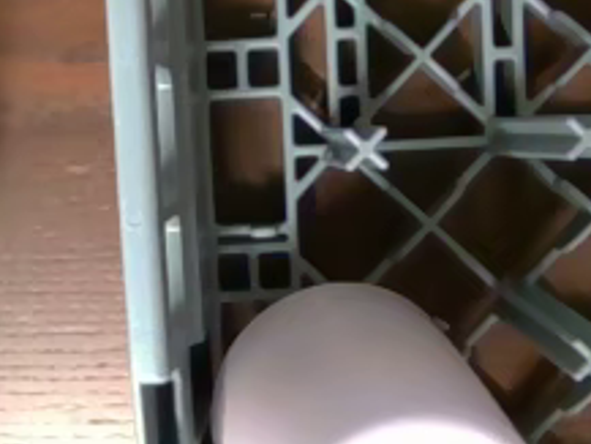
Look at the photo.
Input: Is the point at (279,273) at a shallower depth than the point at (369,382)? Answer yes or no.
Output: No.
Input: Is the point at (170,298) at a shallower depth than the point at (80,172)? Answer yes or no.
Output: Yes.
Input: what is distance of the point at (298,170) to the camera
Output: ~29.5 cm.
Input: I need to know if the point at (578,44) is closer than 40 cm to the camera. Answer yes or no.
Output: Yes.
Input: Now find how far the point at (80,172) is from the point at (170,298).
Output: ~10.5 cm.
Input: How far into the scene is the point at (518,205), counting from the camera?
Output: ~30.3 cm.
